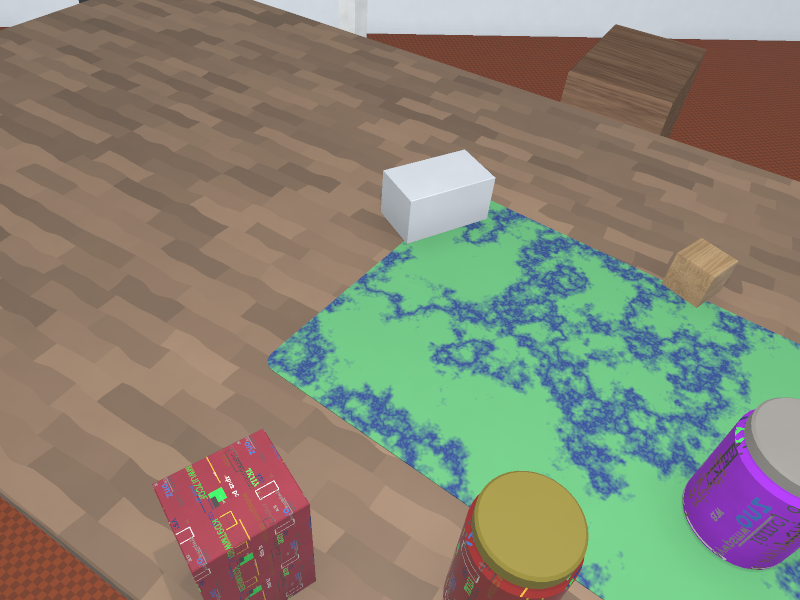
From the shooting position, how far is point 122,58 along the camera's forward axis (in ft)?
3.43

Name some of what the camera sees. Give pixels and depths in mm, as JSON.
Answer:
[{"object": "box", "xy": [436, 195], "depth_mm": 724}]

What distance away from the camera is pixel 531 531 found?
1.198 ft

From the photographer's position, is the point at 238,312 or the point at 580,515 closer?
the point at 580,515

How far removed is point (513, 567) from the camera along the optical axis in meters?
0.35

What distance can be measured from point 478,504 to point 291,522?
0.382 ft

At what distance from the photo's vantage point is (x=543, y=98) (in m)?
1.05

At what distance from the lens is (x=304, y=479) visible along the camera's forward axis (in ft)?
1.74

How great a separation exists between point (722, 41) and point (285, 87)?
10.346ft

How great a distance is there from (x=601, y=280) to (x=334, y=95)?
1.775 ft

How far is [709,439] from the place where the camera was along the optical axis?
0.59 m

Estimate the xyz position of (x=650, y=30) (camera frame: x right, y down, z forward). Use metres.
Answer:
(1.316, -1.415, 3.222)

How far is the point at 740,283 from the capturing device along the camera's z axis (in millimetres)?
750

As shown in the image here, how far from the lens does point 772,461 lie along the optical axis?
1.405 feet

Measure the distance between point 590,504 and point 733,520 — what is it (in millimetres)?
110

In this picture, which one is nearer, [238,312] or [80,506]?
[80,506]

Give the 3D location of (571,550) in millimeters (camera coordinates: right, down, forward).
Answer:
(100, 147, 359)

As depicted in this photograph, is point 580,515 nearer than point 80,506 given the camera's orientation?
Yes
